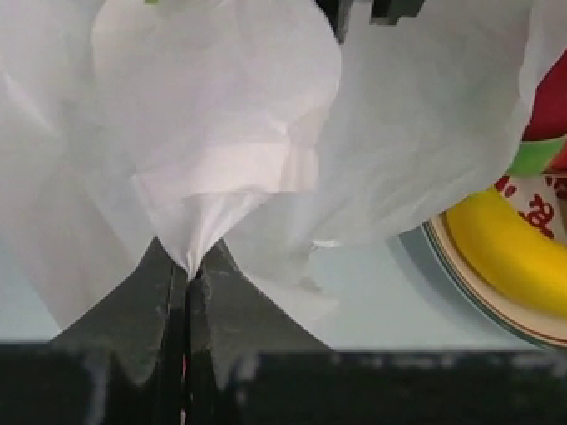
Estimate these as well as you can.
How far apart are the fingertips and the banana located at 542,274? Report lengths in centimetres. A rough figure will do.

It's 25 cm.

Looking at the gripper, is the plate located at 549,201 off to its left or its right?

Confirmed: right.

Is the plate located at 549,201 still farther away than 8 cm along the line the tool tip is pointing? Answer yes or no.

Yes

